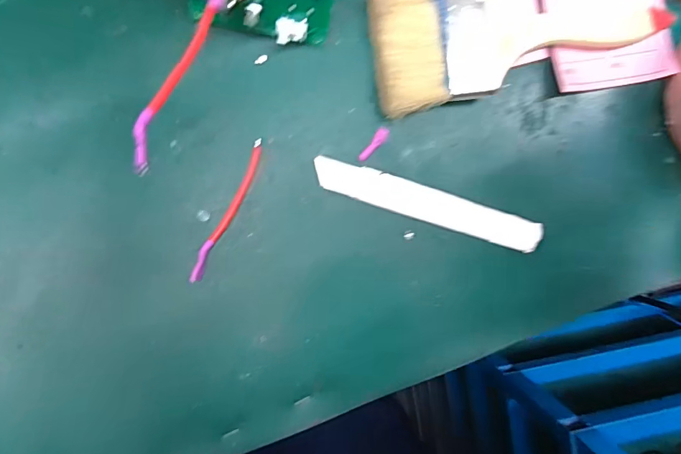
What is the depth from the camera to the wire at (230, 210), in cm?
27.7
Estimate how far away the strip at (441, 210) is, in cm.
29.1
